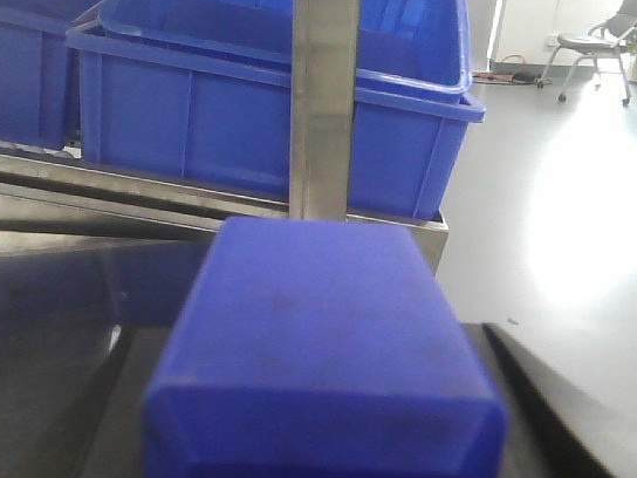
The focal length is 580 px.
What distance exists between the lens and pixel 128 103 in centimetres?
65.0

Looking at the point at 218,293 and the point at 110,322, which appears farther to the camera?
the point at 110,322

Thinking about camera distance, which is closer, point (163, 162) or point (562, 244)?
point (163, 162)

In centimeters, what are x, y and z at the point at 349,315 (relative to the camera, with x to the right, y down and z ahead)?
(0.5, 1.1, 8.7)

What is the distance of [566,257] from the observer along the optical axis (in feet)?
6.920

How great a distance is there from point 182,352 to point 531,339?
176.0cm

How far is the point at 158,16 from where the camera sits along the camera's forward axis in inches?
31.37

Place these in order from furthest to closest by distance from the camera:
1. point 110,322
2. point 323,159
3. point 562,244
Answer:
1. point 562,244
2. point 323,159
3. point 110,322

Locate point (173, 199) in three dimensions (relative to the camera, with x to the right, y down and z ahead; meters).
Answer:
(-0.170, -0.046, 0.675)

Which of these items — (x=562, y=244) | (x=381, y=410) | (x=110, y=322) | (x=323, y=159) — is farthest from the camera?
(x=562, y=244)

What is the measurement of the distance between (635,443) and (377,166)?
2.002 feet

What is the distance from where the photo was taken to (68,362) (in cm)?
45.7

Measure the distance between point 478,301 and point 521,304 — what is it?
5.21 inches

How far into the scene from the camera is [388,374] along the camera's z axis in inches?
2.93

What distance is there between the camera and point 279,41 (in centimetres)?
88.3

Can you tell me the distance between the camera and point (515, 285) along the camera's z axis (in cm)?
193.3

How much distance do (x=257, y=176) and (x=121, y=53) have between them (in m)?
0.202

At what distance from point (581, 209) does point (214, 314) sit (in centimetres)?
262.2

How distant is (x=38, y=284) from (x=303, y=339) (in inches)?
21.23

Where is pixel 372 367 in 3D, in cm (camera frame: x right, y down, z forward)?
(0.7, 1.6, 7.6)

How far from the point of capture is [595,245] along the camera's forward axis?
2180 mm

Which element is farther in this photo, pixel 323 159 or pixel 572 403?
pixel 323 159

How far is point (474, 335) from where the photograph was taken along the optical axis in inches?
4.18
